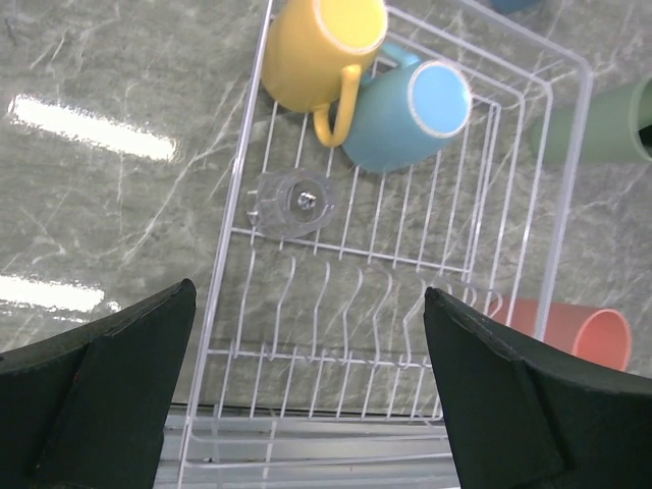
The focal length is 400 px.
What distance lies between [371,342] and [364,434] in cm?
10.3

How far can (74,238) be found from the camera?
0.319m

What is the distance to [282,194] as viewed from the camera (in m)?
0.291

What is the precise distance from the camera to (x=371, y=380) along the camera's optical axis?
17.18 inches

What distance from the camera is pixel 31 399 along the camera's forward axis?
0.067m

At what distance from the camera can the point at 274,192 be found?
0.297m

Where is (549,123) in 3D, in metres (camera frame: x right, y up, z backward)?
(0.273, 0.149, -0.478)

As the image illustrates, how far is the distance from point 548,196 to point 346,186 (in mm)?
298

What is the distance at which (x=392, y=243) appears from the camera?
436mm

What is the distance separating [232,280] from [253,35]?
0.739ft

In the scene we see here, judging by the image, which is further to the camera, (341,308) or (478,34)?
(478,34)

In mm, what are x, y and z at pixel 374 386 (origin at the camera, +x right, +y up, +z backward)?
(55, -154, -440)

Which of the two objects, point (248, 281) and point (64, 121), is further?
point (248, 281)

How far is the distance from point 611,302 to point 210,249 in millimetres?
593

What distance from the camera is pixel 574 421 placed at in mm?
60

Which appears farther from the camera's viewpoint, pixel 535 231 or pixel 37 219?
pixel 535 231

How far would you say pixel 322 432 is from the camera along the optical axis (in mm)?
420
